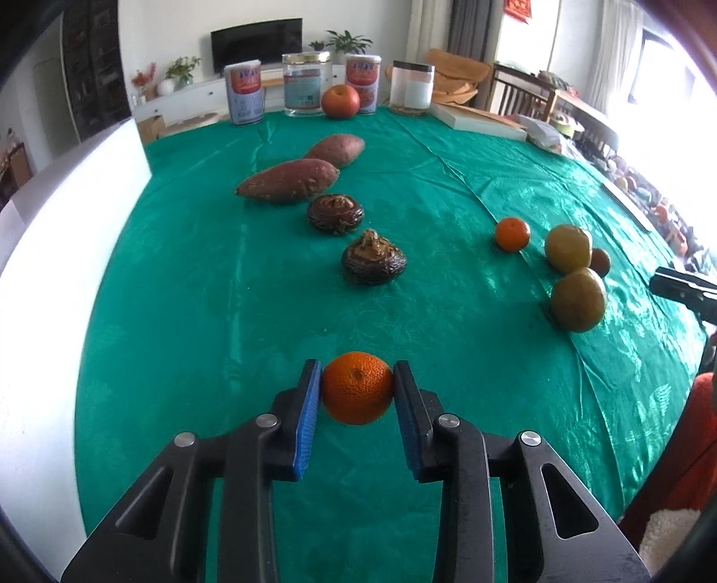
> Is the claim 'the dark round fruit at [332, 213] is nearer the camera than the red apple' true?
yes
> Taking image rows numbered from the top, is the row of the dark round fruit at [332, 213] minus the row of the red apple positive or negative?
positive
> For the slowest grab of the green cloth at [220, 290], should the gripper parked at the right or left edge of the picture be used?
right
